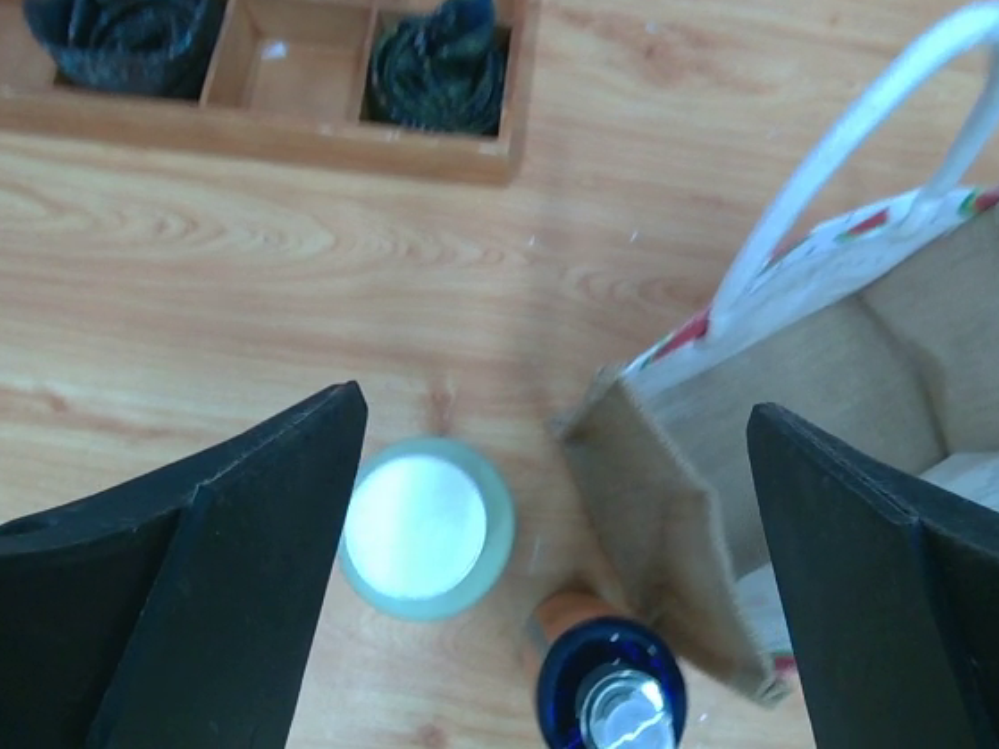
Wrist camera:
> Closer to the jaws, the canvas bag near column 914, row 328 or is it the white loop handle near column 998, row 24? Answer in JSON.
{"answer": "white loop handle"}
